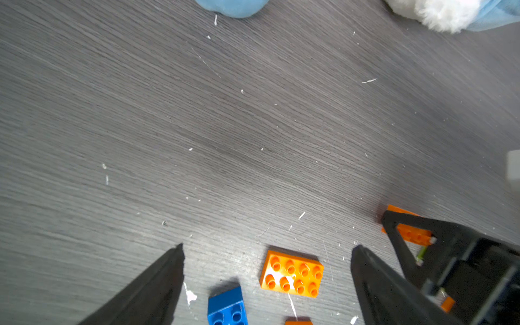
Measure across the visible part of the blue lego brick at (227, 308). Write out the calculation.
True size: about 3.1 cm
Opposite edges: (207, 312), (244, 305)
Apparent size = sqrt((244 - 207)^2 + (312 - 305)^2) = 38 px
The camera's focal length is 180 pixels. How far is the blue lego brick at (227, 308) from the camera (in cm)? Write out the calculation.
Depth = focal length * true size / apparent size = 180 * 3.1 / 38 = 14.7 cm
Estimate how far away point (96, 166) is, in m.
0.148
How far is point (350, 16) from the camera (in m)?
0.218
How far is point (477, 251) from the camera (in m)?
0.130
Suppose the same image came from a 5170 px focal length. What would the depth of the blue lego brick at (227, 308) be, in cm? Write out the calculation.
Depth = focal length * true size / apparent size = 5170 * 3.1 / 38 = 421.8 cm
